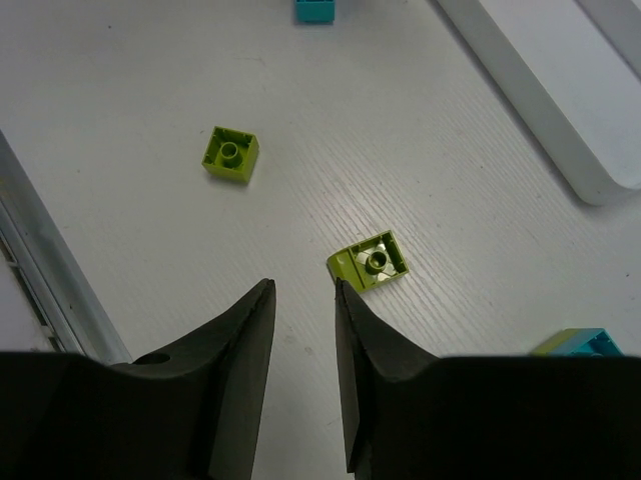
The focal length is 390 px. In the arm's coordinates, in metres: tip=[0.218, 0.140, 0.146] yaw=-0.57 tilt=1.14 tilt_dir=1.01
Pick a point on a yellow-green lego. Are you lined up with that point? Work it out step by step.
Yellow-green lego: pixel (232, 149)
Where the gripper would land if it went straight down: (315, 316)
Error right in the image ≈ -0.062 m
Error up in the image ≈ 0.121 m
Image right, in the arm's axes = (cos(yaw), sin(yaw)) = (cos(-0.57), sin(-0.57)) = (0.842, -0.540)
Image up, in the arm's axes = (-sin(yaw), cos(yaw)) = (0.540, 0.842)
Move = error right × image right + error up × image up = -0.062 × (0.842, -0.540) + 0.121 × (0.540, 0.842) = (0.013, 0.135) m
New position = tip + move = (0.218, 0.140) + (0.013, 0.135) = (0.231, 0.275) m
Distance to move = √(0.013² + 0.135²) = 0.136 m
Lined up (within 0.02 m)? 0.136 ≥ 0.02, so no
